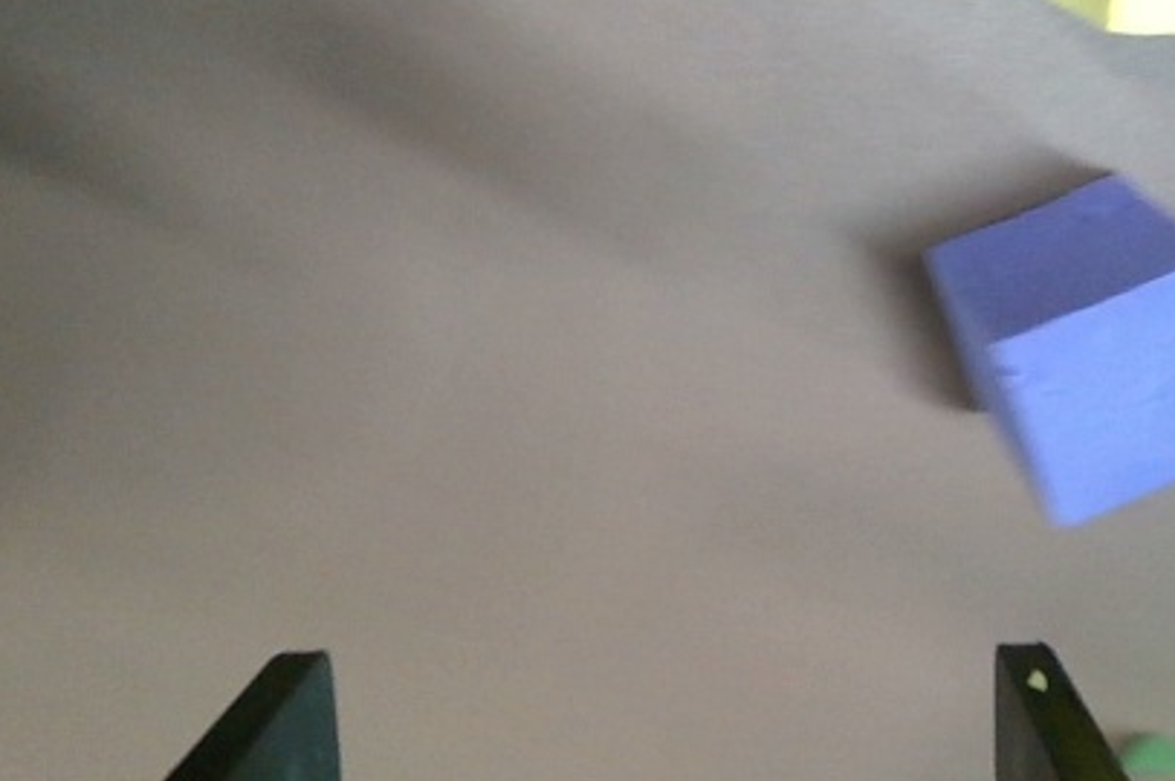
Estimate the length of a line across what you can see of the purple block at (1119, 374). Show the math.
Actual size: about 8.4 cm
Edges: (1049, 201), (1164, 486)
Apparent size = sqrt((1164 - 1049)^2 + (486 - 201)^2) = 307 px
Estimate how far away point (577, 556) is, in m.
0.349
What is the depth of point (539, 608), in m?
0.355
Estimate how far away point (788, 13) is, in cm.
29.5
